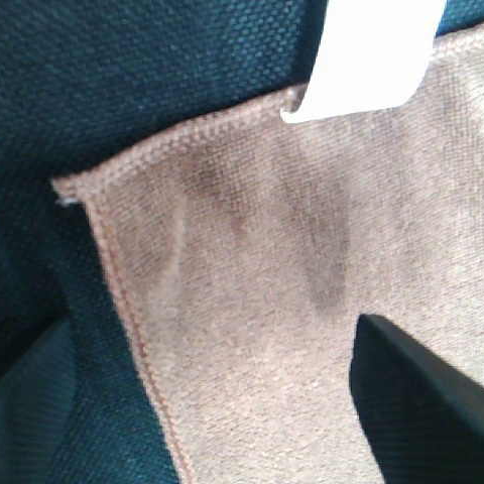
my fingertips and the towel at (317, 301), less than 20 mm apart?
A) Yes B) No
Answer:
B) No
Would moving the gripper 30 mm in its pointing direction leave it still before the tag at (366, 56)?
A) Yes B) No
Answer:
B) No
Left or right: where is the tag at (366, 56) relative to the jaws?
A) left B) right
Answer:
B) right
